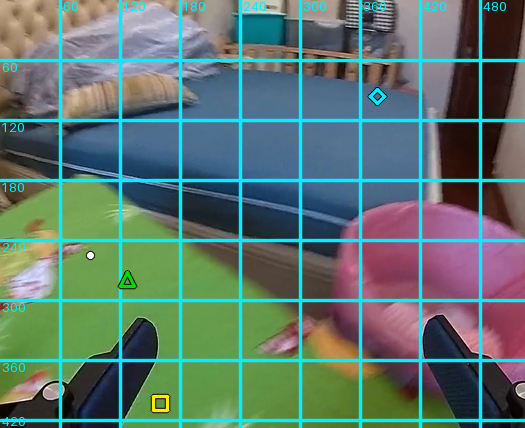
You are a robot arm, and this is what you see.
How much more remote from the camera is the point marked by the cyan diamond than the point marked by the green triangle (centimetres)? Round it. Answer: 132 cm
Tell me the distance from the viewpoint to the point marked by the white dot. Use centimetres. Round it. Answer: 29 cm
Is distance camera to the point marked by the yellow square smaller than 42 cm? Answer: yes
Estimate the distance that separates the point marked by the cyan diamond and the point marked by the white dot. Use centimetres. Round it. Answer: 164 cm
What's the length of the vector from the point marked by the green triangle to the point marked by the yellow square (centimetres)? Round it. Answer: 12 cm
